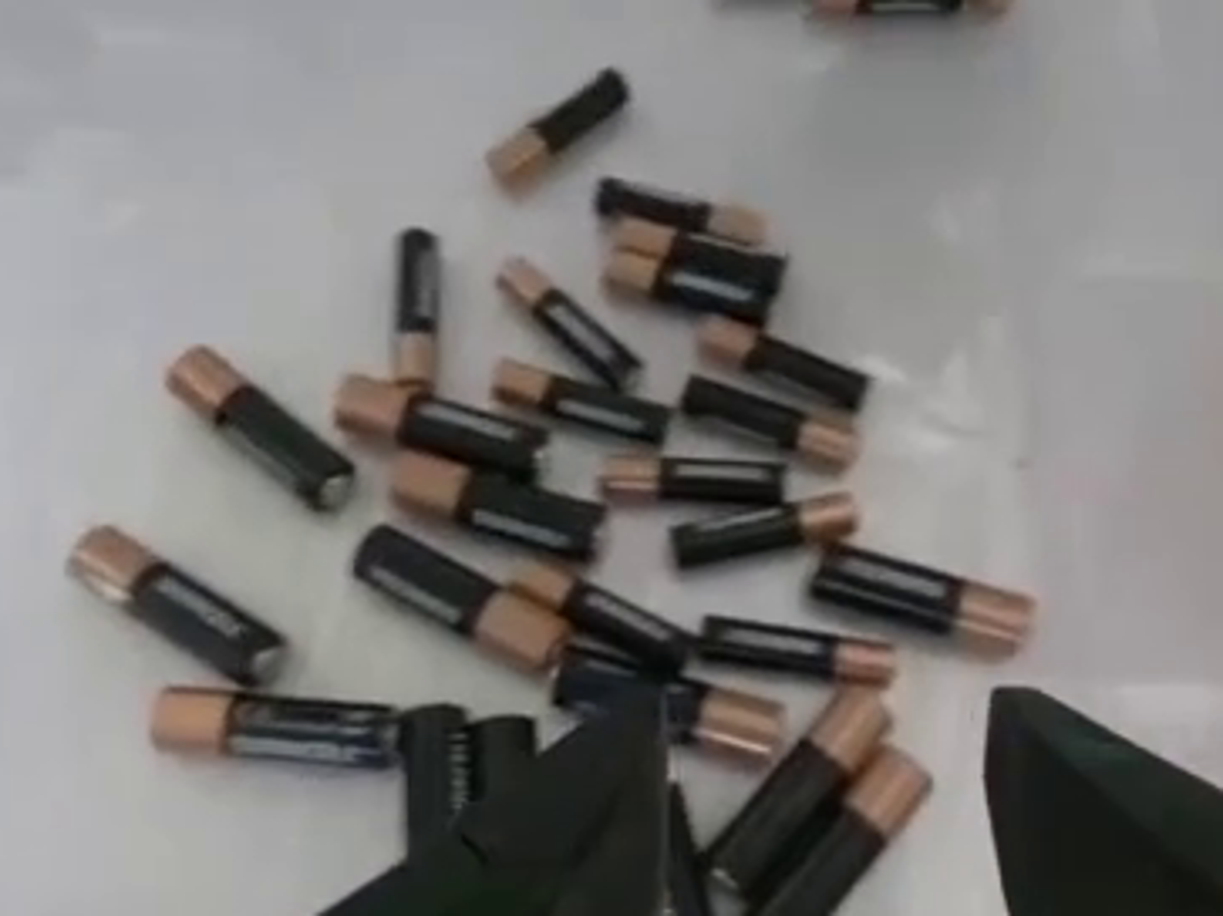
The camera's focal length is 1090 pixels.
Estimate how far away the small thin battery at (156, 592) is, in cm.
23.9
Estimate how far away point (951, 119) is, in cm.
30.4
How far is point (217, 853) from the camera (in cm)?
22.3
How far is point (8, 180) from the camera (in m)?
0.280
